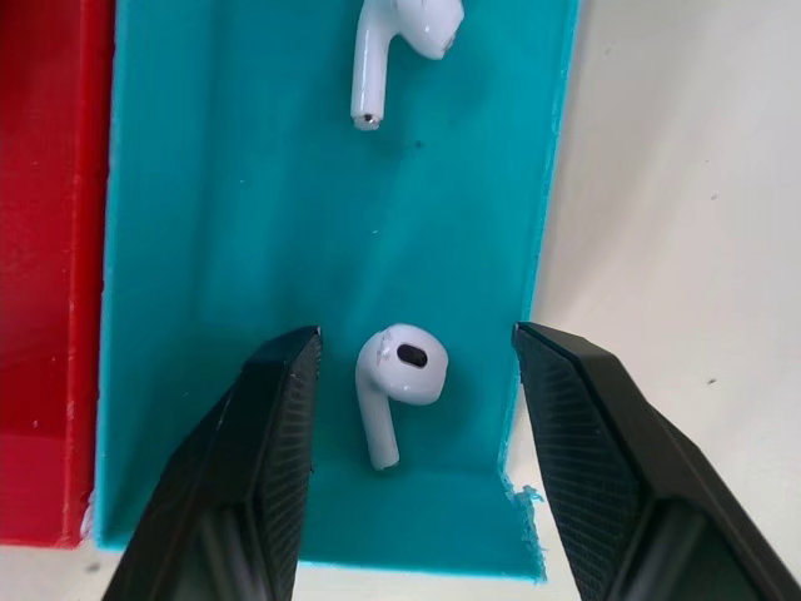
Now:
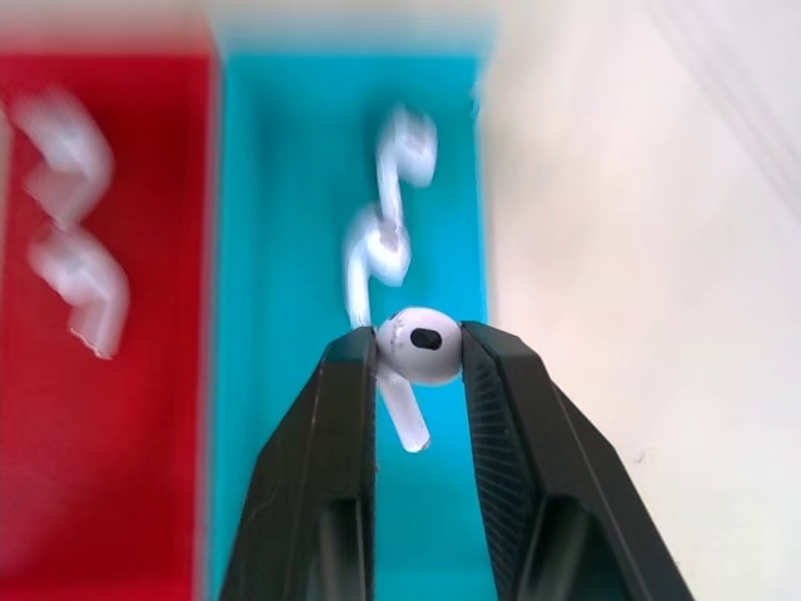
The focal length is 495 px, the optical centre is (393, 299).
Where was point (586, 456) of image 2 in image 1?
on the gripper
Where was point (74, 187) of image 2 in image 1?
out of view
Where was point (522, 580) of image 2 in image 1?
on the gripper
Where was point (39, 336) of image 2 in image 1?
out of view
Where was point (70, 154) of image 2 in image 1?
out of view
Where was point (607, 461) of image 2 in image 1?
on the gripper
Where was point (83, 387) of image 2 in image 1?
out of view
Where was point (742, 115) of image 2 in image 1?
out of view
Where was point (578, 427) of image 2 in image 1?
on the gripper
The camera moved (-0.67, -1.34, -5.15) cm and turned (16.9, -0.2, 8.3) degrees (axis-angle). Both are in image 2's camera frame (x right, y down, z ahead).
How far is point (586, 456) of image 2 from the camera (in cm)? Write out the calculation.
Match in image 1: it moves with the camera, so can't triangulate
Estimated depth ≈ 6.3 cm
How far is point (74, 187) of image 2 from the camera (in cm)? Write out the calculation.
Match in image 1: out of view, so can't triangulate
Estimated depth ≈ 19.2 cm
